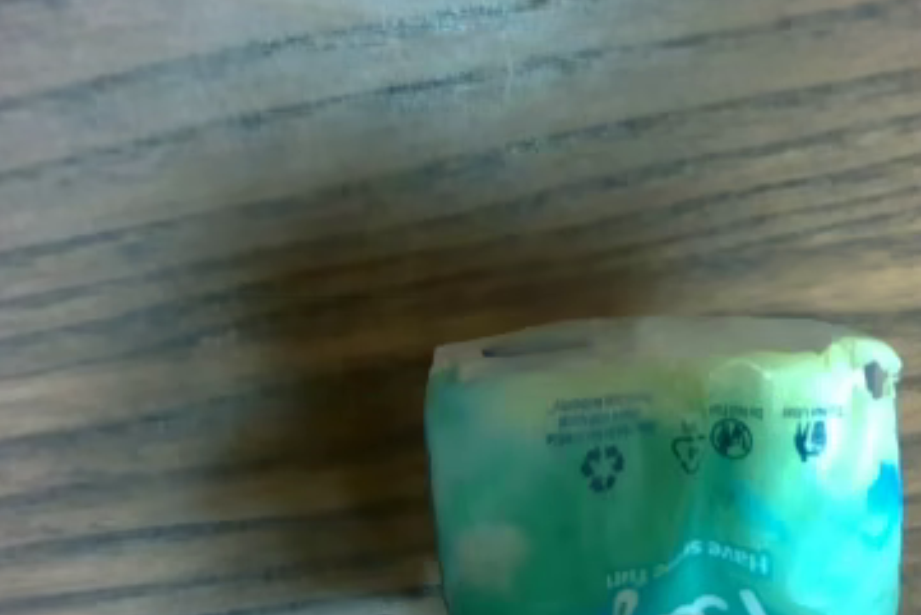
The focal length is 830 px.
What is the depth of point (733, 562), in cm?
8.4
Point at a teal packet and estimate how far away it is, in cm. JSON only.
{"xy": [664, 447], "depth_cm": 8.2}
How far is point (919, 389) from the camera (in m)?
0.116
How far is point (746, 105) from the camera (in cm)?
10.5
